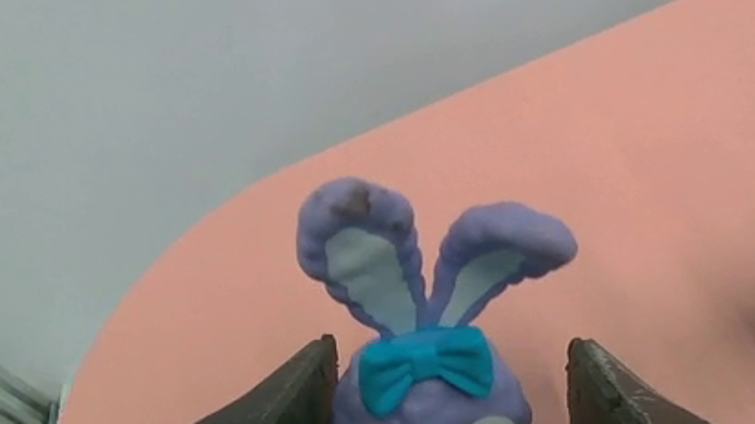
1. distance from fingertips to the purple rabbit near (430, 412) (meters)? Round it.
That's about 0.04 m.
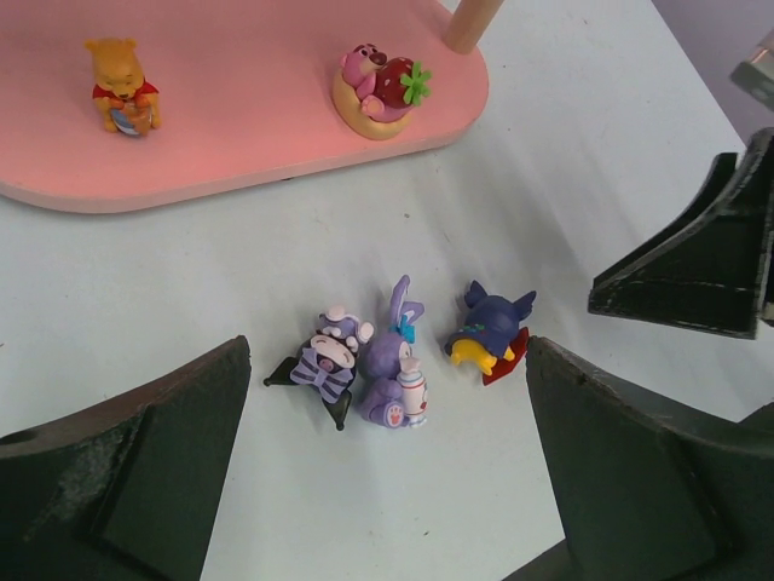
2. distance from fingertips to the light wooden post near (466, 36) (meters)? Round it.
That's about 0.35 m.
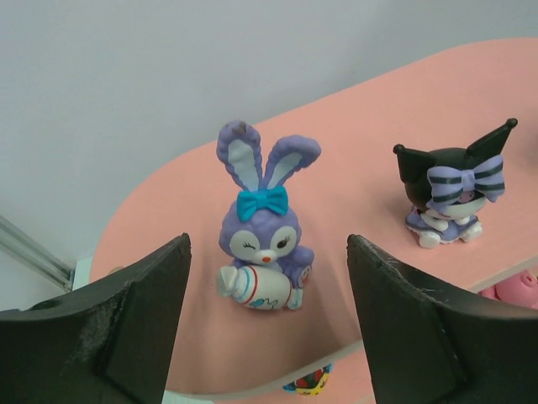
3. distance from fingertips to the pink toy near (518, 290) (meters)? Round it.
That's about 0.25 m.
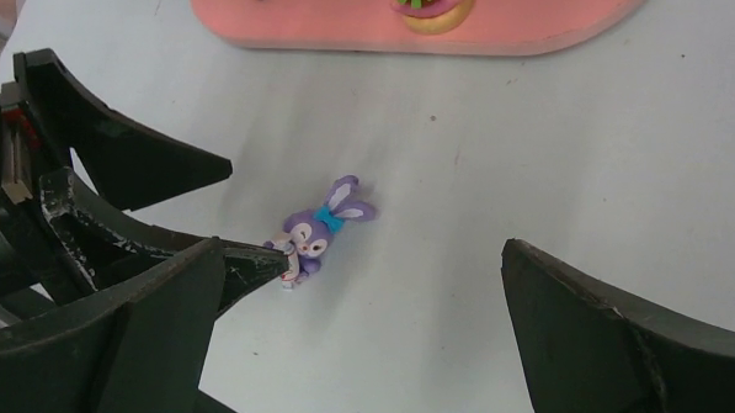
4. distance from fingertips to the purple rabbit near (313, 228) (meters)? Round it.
That's about 0.18 m.
